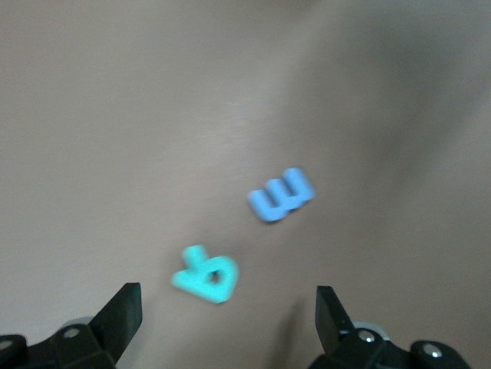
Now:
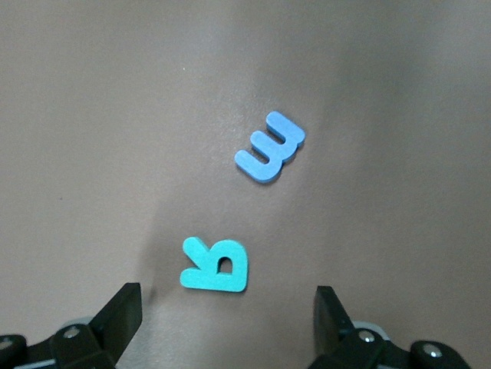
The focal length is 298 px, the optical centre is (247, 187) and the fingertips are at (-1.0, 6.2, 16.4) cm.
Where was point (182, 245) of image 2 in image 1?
[181, 252]
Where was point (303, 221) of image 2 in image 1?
[297, 252]
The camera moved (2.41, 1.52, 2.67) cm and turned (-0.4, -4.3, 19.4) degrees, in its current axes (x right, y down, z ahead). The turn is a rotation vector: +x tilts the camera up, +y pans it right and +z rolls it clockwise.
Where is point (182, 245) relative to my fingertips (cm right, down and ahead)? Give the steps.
Same point in image 1: (181, 252)
Lens distortion: small
Corrected for the turn = (181, 252) rotated by (0.4, 4.3, -19.4) degrees = (228, 263)
Parallax in x = 228 − 182 = 46 px
Pixels from centre = 228 − 247 = -19 px
Depth = (focal length × move right − pixels from centre × move ahead) / parallax = (298 × 2.41 − (-19) × 2.67) / 46 = (718.18 − (-50.73)) / 46 = 768.91 / 46 = 16.7 cm
Right of the camera = (x − centre x) × depth / focal length = (182 − 247) × 16.7 / 298 = -3.6 cm
Down from the camera = (y − centre y) × depth / focal length = (245 − 187) × 16.7 / 298 = 3.3 cm
From the fingertips = (right, down, depth) − fingertips = (-3.6, 3.3, 16.7) − (-1.0, 6.2, 16.4) = (-2.6, -2.9, 0.3) cm
Between the fingers? no
